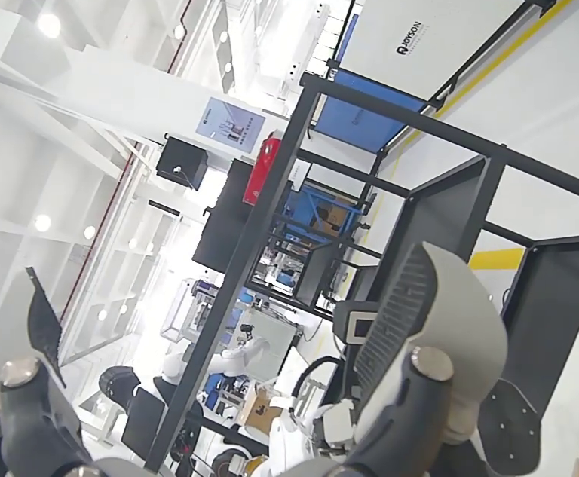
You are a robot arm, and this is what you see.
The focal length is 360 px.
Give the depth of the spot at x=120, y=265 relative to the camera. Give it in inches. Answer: 195.3 inches
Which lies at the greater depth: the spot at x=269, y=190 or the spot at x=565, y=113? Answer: the spot at x=565, y=113
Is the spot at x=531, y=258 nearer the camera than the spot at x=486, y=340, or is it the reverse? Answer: the spot at x=486, y=340
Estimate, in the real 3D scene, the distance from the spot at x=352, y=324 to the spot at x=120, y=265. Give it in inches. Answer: 207.0 inches
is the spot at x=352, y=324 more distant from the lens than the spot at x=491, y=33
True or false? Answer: false
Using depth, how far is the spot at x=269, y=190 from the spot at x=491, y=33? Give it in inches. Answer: 108.0 inches
